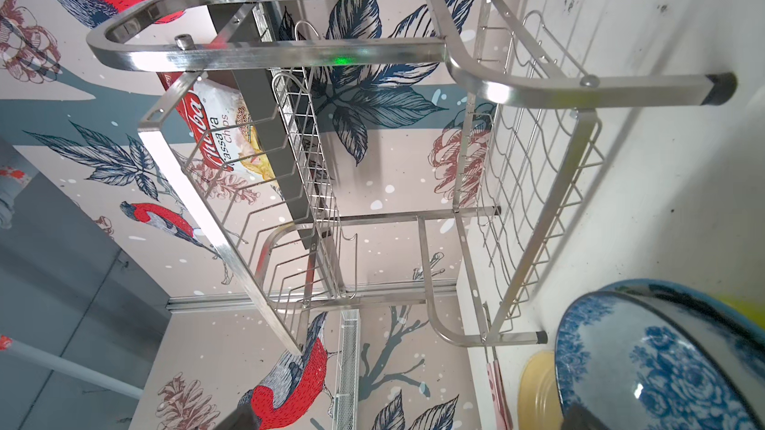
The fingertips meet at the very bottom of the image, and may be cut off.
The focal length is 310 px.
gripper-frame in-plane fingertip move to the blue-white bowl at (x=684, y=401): 142 mm right, 50 mm down
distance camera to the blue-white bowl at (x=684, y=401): 157 mm
